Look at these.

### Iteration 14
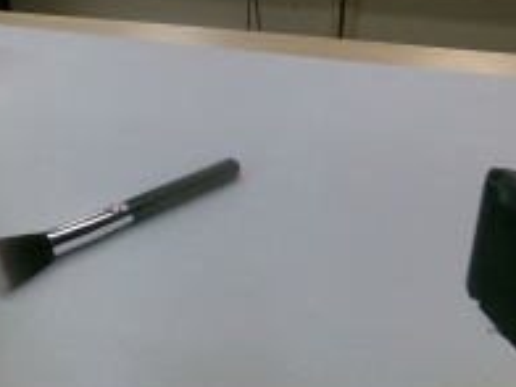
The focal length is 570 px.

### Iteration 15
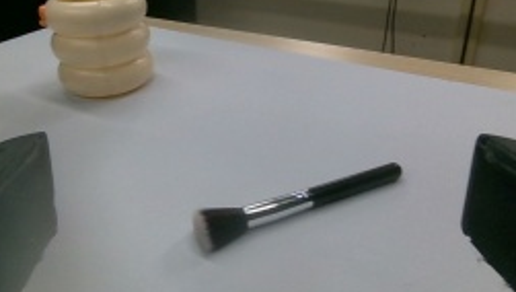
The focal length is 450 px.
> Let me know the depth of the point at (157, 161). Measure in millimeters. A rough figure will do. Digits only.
344
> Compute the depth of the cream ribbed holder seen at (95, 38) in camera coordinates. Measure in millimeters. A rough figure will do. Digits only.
410
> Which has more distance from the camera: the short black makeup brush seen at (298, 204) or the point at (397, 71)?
point at (397, 71)
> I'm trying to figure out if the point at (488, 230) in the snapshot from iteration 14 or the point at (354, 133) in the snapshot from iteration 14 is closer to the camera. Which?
point at (488, 230) in the snapshot from iteration 14
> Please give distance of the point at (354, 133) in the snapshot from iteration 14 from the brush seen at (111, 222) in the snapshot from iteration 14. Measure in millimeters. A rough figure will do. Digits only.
172
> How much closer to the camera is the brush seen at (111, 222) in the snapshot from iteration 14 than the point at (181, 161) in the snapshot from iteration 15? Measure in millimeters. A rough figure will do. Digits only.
59
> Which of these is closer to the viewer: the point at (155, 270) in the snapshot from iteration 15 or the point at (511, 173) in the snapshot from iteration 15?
point at (511, 173) in the snapshot from iteration 15
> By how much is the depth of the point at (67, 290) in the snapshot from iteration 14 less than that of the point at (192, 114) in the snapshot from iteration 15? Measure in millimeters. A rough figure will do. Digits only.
155
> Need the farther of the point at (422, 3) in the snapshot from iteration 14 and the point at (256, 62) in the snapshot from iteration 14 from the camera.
point at (422, 3) in the snapshot from iteration 14
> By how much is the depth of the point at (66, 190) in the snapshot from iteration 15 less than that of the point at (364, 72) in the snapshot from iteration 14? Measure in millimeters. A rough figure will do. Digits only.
145
